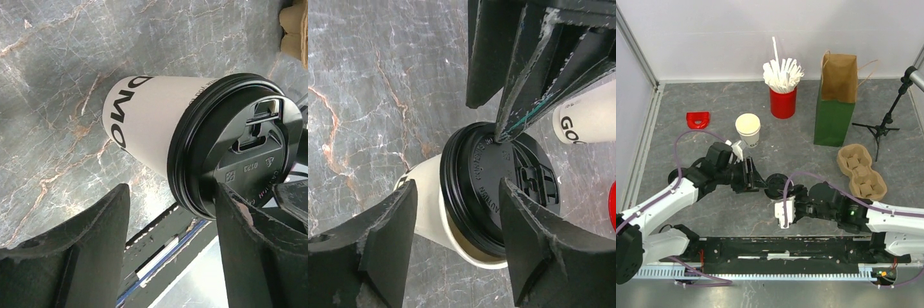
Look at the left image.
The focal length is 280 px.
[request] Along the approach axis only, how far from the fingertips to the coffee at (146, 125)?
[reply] 40 millimeters.
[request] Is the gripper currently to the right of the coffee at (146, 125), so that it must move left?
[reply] Yes.
